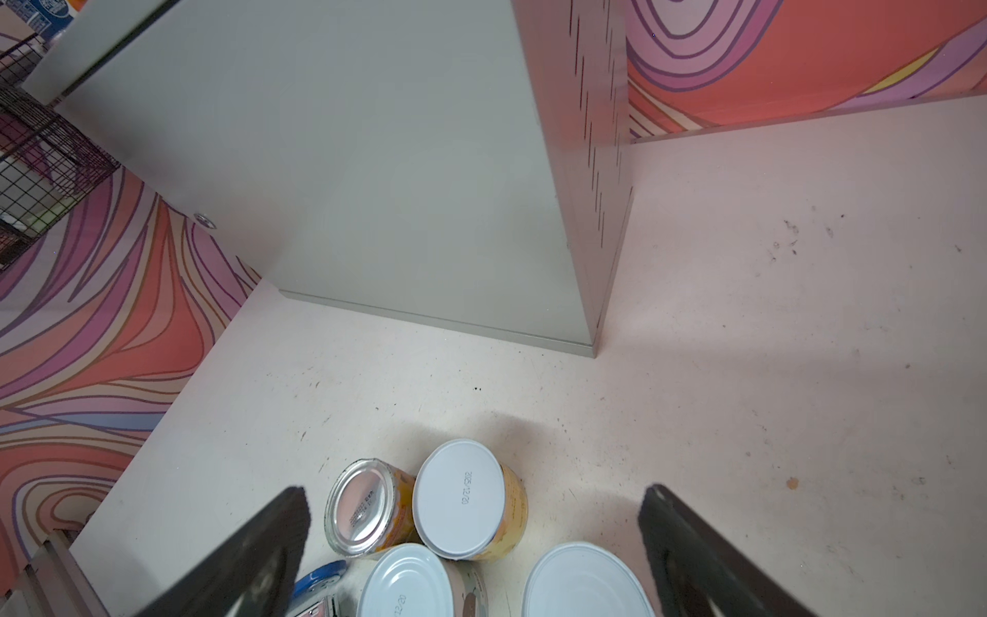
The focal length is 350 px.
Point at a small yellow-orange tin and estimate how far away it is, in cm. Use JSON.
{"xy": [368, 508], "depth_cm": 26.5}
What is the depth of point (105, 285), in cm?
55.0
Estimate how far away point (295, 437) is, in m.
0.430
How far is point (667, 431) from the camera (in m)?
0.280
